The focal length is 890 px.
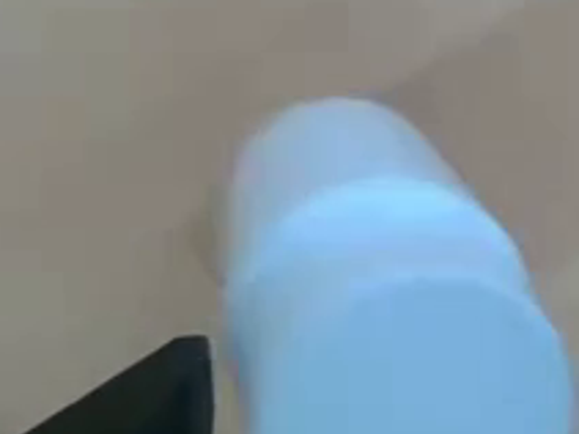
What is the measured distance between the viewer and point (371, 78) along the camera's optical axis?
0.177 meters

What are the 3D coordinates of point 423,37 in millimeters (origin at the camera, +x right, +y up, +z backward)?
(27, 36, -174)

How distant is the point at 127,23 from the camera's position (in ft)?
0.557

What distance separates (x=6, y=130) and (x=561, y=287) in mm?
121

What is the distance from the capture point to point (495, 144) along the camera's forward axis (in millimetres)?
183

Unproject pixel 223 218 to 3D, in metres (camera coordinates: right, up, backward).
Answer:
(-0.013, 0.000, -0.184)

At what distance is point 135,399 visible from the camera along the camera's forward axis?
8.7 centimetres

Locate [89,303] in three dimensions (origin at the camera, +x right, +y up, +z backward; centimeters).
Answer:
(-4.2, -1.8, -19.0)

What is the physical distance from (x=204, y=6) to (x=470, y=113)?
0.057 metres

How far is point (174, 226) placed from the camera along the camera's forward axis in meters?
0.185

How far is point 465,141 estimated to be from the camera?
18.2cm

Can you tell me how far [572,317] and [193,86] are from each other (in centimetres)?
9.9

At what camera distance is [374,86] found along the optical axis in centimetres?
17.7

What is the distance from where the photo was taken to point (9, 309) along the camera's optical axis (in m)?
0.189

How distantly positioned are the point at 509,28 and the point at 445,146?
0.088 ft

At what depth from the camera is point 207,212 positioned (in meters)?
0.184
